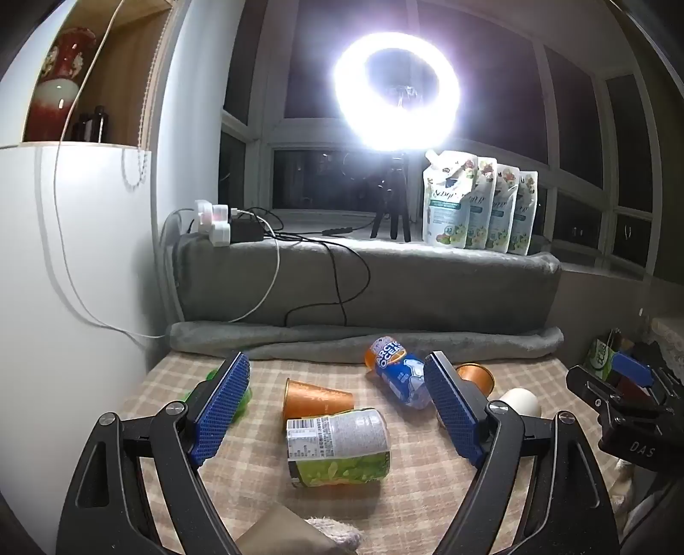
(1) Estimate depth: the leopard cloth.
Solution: not in the image
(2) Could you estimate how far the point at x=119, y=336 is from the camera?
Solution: 13.4 in
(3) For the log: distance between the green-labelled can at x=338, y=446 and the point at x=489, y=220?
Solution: 22.7 in
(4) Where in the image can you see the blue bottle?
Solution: x=398, y=372
